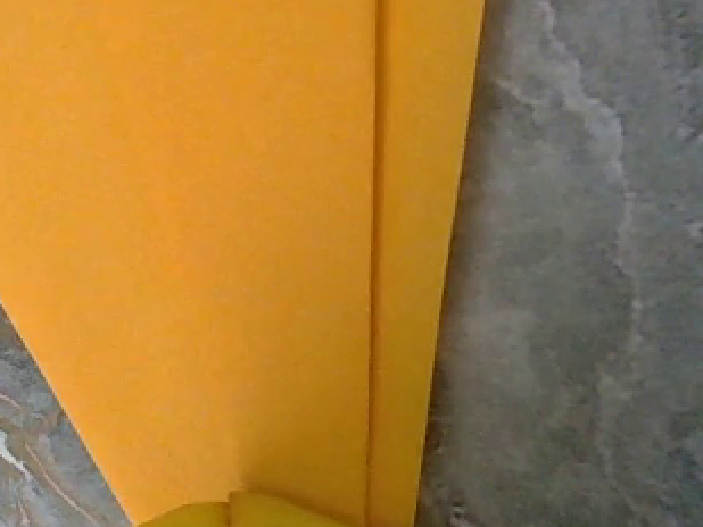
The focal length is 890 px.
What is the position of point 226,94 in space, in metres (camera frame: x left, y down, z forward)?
(0.012, -0.016, 0.081)

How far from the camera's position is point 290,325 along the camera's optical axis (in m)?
0.09

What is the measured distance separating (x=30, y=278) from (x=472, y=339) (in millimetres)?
53

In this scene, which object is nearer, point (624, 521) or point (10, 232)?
point (624, 521)

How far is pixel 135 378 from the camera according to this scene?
0.10 meters

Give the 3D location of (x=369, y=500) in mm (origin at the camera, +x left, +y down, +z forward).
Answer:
(-1, 23, 87)

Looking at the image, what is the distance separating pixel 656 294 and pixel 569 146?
0.043 ft

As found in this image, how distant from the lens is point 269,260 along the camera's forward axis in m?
0.08

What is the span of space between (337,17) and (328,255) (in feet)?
0.07

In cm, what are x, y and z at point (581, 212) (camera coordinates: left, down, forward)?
(-1.8, -0.4, 7.4)

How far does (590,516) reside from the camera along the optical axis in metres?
0.08

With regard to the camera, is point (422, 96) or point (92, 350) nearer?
point (422, 96)

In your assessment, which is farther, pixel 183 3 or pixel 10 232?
pixel 10 232

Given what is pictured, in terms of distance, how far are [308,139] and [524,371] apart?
0.089 feet

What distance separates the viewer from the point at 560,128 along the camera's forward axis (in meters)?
0.07

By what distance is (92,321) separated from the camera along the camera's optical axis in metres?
0.10

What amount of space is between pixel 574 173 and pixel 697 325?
1.5 cm

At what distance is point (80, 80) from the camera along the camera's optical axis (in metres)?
0.09

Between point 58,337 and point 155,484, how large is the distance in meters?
0.02

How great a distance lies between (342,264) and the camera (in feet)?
0.27

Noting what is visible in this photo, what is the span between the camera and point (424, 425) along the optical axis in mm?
83
